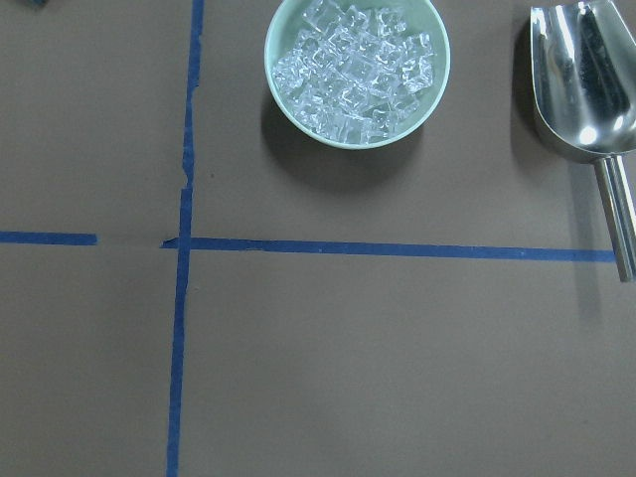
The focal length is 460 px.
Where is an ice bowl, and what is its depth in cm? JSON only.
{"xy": [358, 71], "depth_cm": 35.6}
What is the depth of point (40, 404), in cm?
37.3
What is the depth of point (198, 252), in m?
0.381
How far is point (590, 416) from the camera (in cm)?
38.1
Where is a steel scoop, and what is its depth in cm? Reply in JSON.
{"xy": [586, 79], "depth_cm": 37.3}
